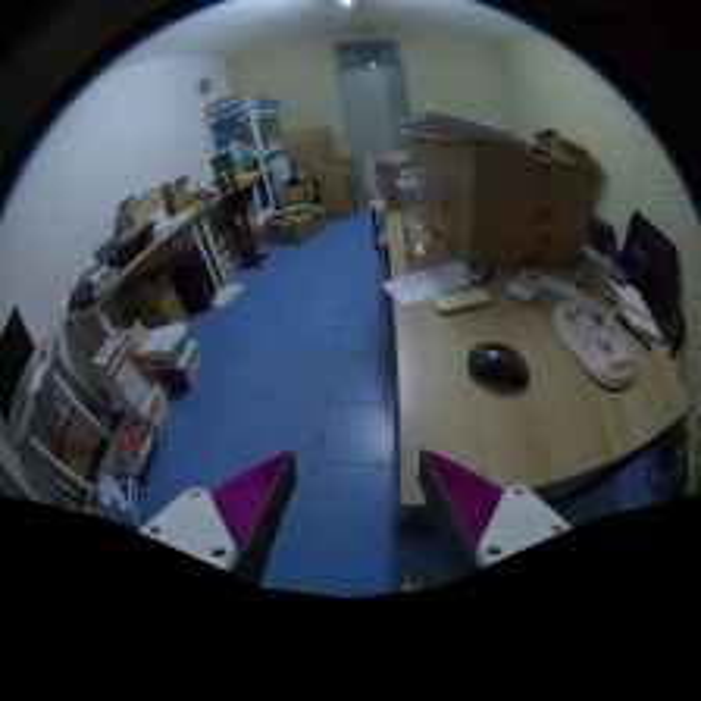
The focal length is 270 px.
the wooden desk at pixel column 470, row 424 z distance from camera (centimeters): 33
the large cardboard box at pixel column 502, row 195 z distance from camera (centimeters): 45
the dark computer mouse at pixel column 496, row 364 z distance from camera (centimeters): 36
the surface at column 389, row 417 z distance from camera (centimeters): 118
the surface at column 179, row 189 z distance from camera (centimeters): 168
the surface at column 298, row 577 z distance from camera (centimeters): 72
